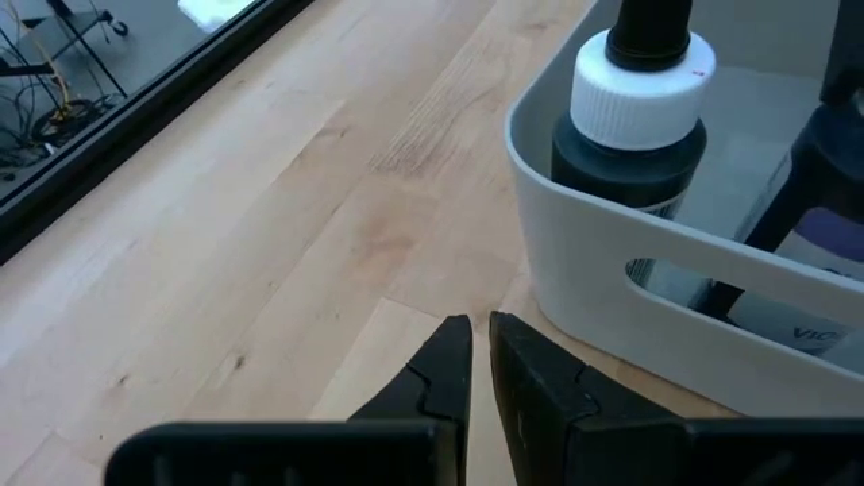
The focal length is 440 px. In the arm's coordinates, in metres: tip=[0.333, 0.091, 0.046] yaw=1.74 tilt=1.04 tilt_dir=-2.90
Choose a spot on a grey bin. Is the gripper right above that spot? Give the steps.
Grey bin: pixel (593, 292)
Spot straight below the gripper: (484, 402)
Offset right in the image ~ 0.033 m
Offset up in the image ~ 0.013 m
Image right, in the arm's axes = (cos(yaw), sin(yaw)) = (cos(1.74), sin(1.74)) = (-0.168, 0.986)
Image up, in the arm's axes = (-sin(yaw), cos(yaw)) = (-0.986, -0.168)
Move = offset right * image right + offset up * image up = 0.033 * (-0.168, 0.986) + 0.013 * (-0.986, -0.168) = (-0.018, 0.030) m
Target = tip + move = (0.333, 0.091) + (-0.018, 0.030) = (0.315, 0.121) m
Distance to move = sqrt((-0.018)**2 + 0.030**2) = 0.035 m
Lined up (within 0.02 m)? 0.035 >= 0.02, so no
